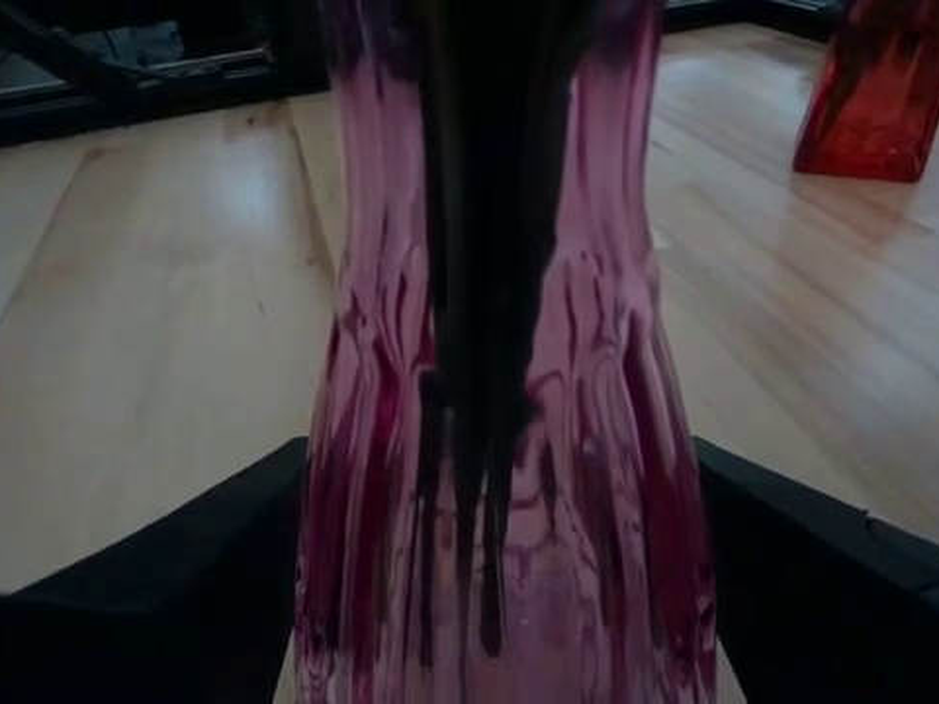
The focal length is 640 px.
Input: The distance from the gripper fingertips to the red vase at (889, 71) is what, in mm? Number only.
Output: 276
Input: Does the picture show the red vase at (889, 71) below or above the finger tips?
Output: above
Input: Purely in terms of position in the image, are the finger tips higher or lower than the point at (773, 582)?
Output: higher
